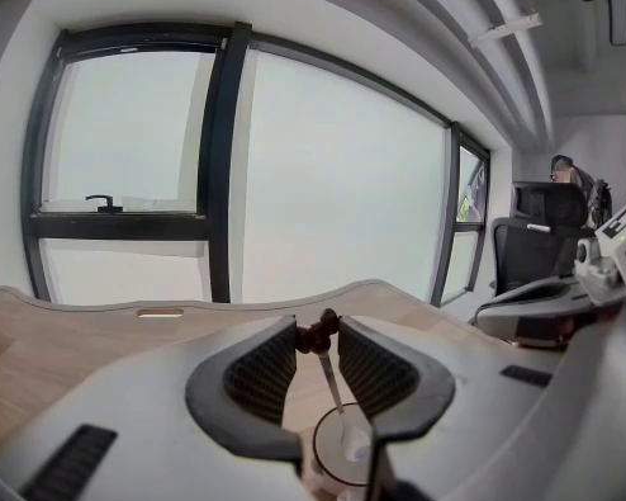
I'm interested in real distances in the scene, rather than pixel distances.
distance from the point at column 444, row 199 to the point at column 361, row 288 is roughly 133.9 centimeters
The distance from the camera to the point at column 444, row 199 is 139.3 centimeters.
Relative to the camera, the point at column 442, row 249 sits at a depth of 148.0 centimeters.
